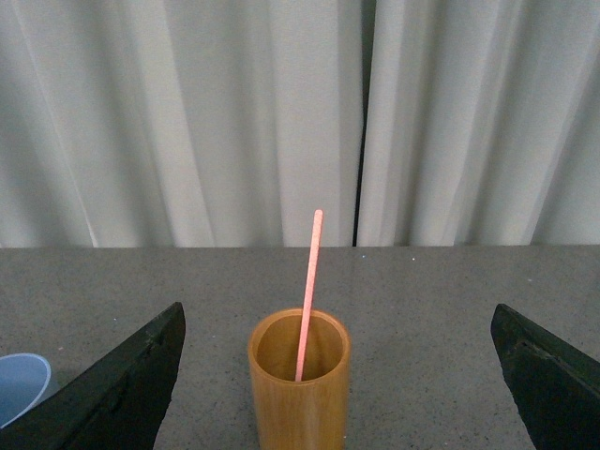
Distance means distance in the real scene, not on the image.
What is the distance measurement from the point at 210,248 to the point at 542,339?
2.066ft

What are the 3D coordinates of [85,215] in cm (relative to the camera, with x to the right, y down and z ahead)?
(-37.0, -2.5, 63.9)

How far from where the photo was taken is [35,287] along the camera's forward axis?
0.581 meters

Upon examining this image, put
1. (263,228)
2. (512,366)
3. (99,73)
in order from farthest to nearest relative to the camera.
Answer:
(263,228)
(99,73)
(512,366)

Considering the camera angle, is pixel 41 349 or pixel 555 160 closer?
pixel 41 349

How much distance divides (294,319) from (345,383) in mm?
69

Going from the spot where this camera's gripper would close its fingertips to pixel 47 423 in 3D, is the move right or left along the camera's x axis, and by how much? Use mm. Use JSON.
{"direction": "left", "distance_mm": 49}

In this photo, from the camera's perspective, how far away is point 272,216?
67.7 cm

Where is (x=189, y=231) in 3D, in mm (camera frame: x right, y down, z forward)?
(-197, 3, 666)

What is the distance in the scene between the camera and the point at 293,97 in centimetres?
53.5

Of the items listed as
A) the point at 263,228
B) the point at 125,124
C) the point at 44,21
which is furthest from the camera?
the point at 263,228

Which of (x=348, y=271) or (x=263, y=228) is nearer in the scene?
(x=348, y=271)

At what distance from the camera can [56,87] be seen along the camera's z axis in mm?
508

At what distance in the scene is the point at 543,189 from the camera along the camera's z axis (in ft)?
2.011

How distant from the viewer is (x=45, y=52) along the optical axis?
48.1 centimetres

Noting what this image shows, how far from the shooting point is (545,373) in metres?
0.080

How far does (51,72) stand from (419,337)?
0.599m

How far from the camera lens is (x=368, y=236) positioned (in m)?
0.661

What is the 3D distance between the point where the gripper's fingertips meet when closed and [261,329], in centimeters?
22.7

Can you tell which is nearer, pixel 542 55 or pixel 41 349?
pixel 41 349

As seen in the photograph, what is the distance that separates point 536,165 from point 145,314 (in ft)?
2.110

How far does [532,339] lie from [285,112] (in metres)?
0.512

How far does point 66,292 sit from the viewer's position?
1.854 ft

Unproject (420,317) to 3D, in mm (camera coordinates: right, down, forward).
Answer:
(163, 119, 505)

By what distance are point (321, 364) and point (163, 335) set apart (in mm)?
290

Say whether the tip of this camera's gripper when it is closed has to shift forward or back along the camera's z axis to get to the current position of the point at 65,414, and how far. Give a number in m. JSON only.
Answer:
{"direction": "back", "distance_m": 0.039}

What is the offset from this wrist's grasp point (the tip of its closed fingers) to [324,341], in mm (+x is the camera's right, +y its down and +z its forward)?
(14, 78, 233)
